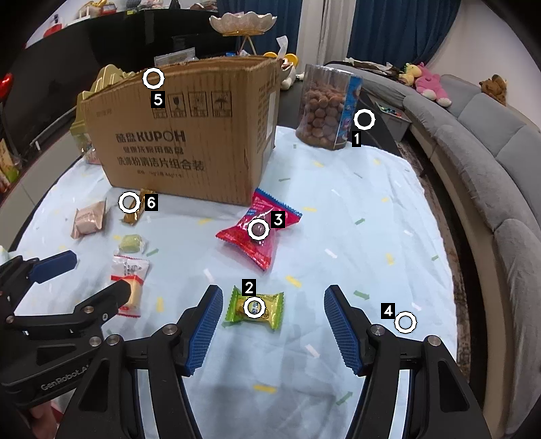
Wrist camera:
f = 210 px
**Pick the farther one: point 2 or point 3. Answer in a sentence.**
Of the pair point 2 and point 3, the one farther out is point 3.

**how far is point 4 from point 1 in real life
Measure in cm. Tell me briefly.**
Between point 1 and point 4, the distance is 53.0 cm.

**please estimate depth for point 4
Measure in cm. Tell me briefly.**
In camera coordinates, point 4 has a depth of 15.7 cm.

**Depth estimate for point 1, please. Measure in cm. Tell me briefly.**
The image puts point 1 at a depth of 48.1 cm.

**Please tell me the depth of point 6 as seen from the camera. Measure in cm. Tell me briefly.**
The distance from the camera to point 6 is 23.4 cm.

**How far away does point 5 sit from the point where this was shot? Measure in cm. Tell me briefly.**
The distance between the lens and point 5 is 12.1 cm.

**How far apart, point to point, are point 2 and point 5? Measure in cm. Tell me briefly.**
The Euclidean distance from point 2 to point 5 measures 21.5 cm.

